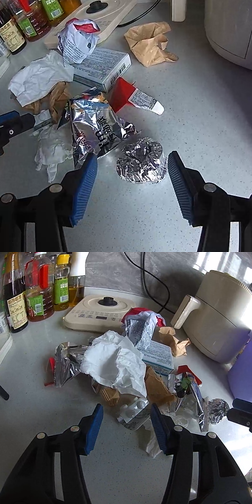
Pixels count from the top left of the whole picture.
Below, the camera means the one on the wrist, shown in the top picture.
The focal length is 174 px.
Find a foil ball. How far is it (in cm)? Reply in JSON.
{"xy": [141, 164], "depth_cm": 13.7}
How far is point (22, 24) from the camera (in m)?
0.366
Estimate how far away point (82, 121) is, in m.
0.170
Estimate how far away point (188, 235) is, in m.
0.123
